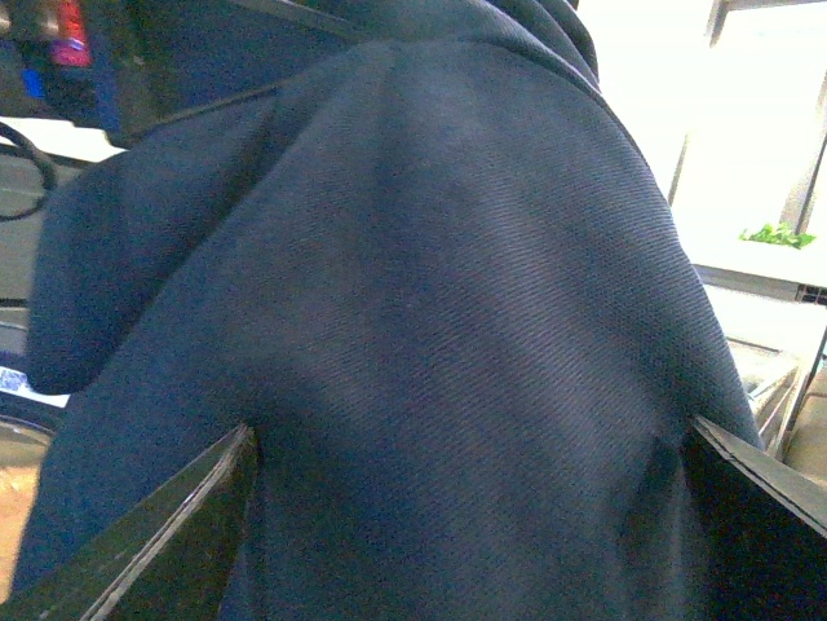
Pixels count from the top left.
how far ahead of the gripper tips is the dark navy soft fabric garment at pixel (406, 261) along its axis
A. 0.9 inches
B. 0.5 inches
B. 0.5 inches
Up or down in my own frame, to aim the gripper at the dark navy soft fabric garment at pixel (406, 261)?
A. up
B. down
A. up
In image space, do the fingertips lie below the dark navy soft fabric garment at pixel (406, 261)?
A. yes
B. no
A. yes
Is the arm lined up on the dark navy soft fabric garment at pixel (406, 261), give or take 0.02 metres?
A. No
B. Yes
A. No
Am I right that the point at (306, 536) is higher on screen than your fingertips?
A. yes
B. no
B. no
